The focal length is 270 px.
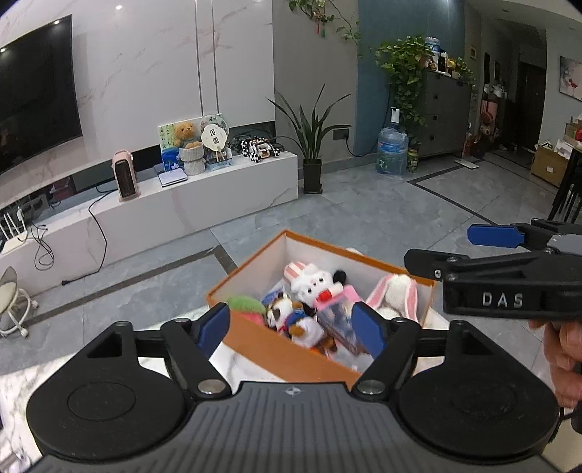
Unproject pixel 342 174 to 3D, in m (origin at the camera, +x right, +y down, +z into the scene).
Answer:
(0.403, -0.574, 2.176)

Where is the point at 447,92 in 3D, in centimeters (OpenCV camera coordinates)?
(154.9, -151.8, 209.3)

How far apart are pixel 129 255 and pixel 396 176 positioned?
6.866ft

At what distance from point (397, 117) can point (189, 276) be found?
195.3 centimetres

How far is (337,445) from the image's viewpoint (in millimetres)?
43

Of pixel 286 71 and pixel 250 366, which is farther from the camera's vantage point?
pixel 286 71

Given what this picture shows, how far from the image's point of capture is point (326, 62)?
1.674 metres

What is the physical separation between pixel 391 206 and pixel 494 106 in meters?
3.750

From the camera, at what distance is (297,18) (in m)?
1.382

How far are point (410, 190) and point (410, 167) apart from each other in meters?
0.437

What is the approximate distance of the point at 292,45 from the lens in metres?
1.482

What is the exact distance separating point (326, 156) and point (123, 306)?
5.956 feet

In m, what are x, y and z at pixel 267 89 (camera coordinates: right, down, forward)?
(-0.168, -1.007, 1.560)

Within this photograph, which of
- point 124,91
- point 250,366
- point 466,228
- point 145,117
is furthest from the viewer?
point 466,228

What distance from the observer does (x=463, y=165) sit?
2605mm

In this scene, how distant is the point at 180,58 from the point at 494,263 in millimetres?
1664

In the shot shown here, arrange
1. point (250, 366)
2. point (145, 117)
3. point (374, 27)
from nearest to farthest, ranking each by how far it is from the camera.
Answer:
point (250, 366), point (145, 117), point (374, 27)

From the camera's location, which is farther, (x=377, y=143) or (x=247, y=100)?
(x=377, y=143)

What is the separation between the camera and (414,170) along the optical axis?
7.489 feet

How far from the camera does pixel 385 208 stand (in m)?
1.697

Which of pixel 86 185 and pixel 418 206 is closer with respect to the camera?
pixel 86 185

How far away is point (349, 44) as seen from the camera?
1.671 m

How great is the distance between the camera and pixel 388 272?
436 millimetres
